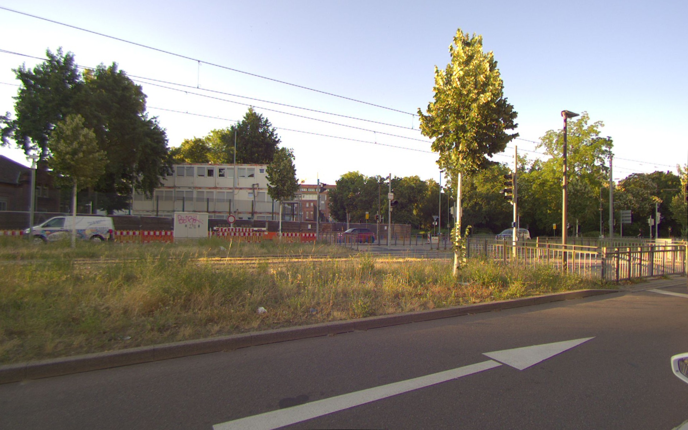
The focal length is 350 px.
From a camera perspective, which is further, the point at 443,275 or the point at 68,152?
the point at 68,152

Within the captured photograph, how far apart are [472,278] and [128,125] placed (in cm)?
3581

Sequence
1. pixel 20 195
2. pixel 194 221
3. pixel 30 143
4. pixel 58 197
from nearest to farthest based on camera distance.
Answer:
pixel 194 221 → pixel 30 143 → pixel 20 195 → pixel 58 197

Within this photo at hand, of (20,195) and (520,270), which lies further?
(20,195)

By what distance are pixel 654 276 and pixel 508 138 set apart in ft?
19.7

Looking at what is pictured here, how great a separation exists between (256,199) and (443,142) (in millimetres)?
35887

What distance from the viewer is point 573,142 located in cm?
6093

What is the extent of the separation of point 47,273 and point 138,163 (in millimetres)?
37060

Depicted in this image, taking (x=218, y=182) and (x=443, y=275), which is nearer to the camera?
(x=443, y=275)

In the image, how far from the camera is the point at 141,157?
35.7 m

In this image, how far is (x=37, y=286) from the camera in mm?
6224

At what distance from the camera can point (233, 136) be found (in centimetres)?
5199

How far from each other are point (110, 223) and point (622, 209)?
87.5 metres

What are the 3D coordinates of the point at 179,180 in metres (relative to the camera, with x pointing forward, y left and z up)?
(42.54, 20.13, 4.37)

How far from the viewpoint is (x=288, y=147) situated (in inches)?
2705

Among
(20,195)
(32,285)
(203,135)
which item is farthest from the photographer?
(203,135)

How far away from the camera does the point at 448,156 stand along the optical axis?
30.2ft

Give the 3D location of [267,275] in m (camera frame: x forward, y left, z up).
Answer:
(7.98, 1.79, -1.25)

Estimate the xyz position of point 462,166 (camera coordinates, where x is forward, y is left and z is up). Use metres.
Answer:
(9.31, -3.05, 1.31)

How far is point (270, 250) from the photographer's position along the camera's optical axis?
17.0 m

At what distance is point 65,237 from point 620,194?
77.8m

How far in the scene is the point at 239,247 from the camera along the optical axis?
1695 cm

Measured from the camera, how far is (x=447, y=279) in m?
7.60
